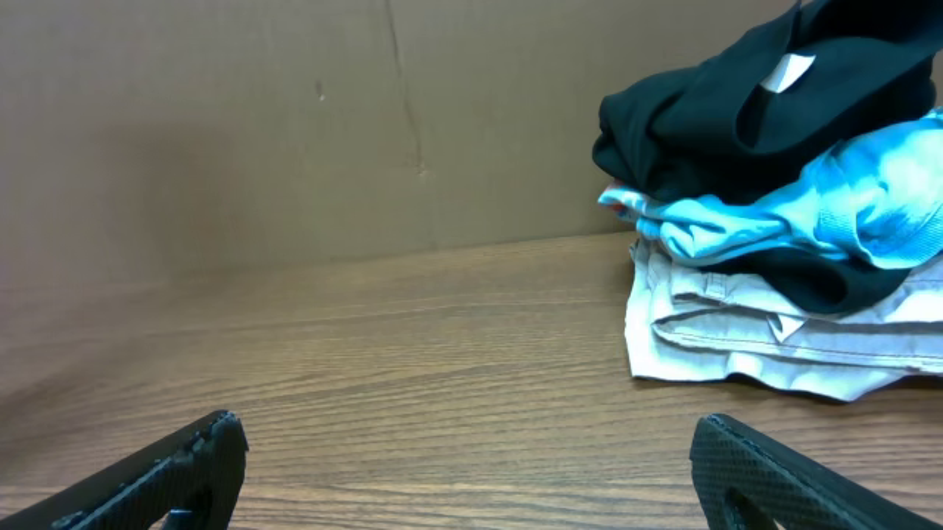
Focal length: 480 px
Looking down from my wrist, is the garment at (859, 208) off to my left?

No.

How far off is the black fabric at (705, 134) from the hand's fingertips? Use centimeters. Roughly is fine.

29 cm.

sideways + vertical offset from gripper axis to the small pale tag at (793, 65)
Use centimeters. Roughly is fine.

Right by 21 cm, then up by 6 cm.

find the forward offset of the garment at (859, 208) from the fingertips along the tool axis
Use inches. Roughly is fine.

8 in.

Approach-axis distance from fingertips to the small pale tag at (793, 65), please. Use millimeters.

257 mm.

